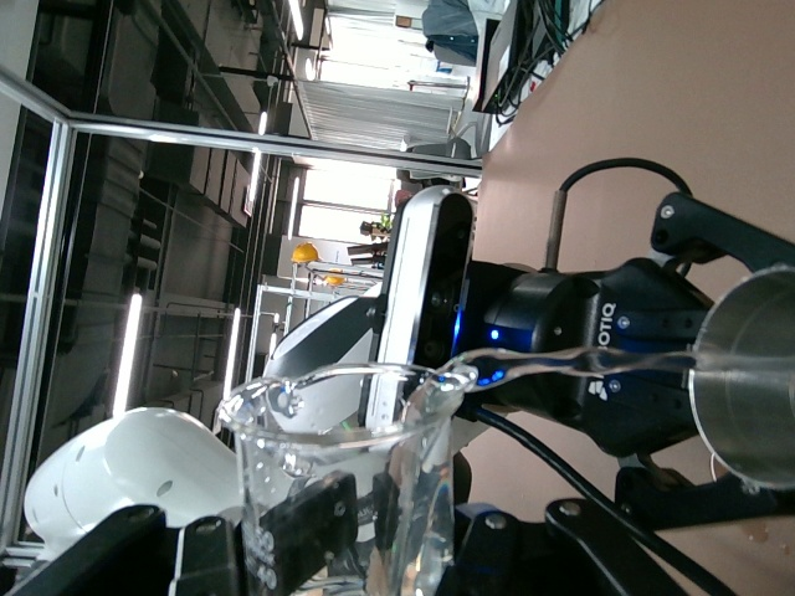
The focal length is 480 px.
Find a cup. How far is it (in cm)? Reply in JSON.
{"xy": [349, 499], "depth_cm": 9.6}
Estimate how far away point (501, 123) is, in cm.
115.2
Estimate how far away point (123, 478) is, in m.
0.403
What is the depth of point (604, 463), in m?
0.522
